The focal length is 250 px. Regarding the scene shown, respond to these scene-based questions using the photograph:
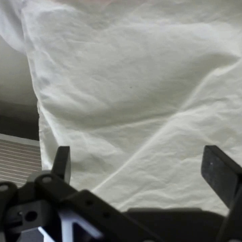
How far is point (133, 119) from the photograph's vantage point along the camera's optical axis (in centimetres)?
27.0

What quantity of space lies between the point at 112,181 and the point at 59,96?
0.388 ft

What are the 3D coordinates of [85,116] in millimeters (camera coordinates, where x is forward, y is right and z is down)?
(266, -39, -5)

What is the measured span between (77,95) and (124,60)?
0.201 ft

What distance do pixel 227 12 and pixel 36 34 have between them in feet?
0.600

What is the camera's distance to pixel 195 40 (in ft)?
0.803

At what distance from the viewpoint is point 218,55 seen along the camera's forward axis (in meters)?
0.255

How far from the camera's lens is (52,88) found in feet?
0.843

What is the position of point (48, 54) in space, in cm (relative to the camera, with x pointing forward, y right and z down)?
(24.8, -7.5, -6.9)

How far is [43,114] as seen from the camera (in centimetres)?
27.4

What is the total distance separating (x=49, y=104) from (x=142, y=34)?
12.0cm

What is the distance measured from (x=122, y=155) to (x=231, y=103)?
5.10 inches

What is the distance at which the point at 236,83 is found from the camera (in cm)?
27.4

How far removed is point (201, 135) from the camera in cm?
29.0

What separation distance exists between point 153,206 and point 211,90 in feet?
0.485

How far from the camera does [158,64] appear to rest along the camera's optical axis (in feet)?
0.825

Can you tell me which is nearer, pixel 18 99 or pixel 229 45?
pixel 229 45

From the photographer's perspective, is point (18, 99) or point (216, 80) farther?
point (18, 99)

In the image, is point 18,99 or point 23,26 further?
point 18,99

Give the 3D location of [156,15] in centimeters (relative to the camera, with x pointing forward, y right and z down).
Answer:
(23.0, 3.1, -9.6)

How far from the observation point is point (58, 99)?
0.854 ft
